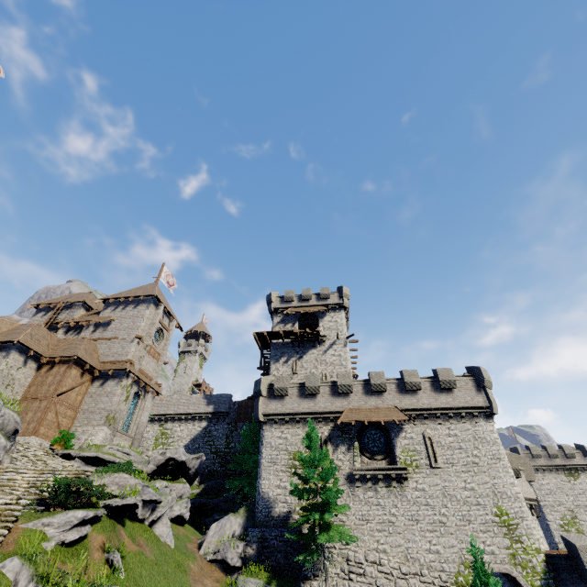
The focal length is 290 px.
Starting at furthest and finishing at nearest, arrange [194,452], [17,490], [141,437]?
[194,452] → [141,437] → [17,490]

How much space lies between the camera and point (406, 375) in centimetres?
2677

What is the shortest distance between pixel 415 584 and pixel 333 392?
43.8 ft

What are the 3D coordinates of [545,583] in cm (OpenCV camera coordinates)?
(1572, 1813, 1833)

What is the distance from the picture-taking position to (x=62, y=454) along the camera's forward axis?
69.9ft

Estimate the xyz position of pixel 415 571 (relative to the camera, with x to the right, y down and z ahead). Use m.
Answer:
(8.03, 18.26, 19.25)

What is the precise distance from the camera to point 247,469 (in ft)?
100

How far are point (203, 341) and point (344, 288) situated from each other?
4833cm

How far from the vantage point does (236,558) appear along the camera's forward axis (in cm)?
1978

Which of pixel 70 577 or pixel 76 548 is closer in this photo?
pixel 70 577

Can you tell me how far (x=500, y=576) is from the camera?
71.5ft

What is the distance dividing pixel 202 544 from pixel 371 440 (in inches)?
622

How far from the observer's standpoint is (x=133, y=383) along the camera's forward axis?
28.9m

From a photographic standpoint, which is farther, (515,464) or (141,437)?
(141,437)

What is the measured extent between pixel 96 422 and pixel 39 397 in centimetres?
477

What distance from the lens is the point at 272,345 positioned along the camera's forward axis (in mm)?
37906

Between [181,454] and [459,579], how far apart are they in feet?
76.5

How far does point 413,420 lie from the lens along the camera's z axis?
23859mm

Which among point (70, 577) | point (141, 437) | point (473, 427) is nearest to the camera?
point (70, 577)

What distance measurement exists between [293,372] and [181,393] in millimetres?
44662

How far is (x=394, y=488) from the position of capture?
22375 millimetres

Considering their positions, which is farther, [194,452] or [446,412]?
[194,452]

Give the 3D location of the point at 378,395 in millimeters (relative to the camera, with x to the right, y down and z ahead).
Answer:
(7651, 9223, 26469)
